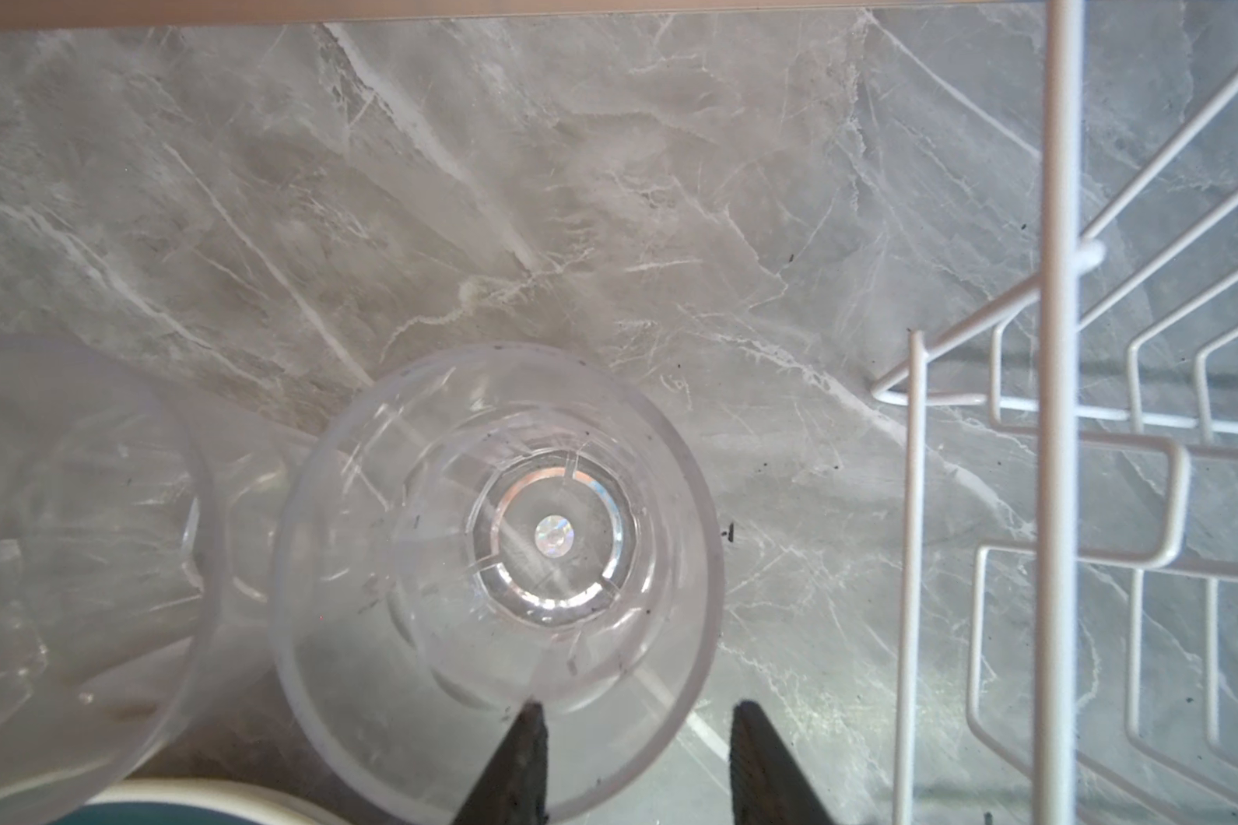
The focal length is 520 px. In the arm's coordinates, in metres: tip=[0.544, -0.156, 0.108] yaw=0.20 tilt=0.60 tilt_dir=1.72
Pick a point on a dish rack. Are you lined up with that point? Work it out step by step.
Dish rack: pixel (1229, 798)
Where the gripper would land if lowered vertically: (627, 631)
Offset right in the image ≈ 0.212 m
Offset up in the image ≈ -0.056 m
Image right, in the arm's axes = (cos(yaw), sin(yaw)) = (cos(0.20), sin(0.20)) = (0.980, 0.199)
Image up, in the arm's axes = (-sin(yaw), cos(yaw)) = (-0.199, 0.980)
Move = offset right * image right + offset up * image up = 0.212 * (0.980, 0.199) + (-0.056) * (-0.199, 0.980) = (0.219, -0.013) m
Target = tip + move = (0.544, -0.156) + (0.219, -0.013) = (0.763, -0.169) m
Length of the move = sqrt(0.219^2 + (-0.013)^2) = 0.219 m
Lined up (within 0.02 m)? 0.219 >= 0.02, so no
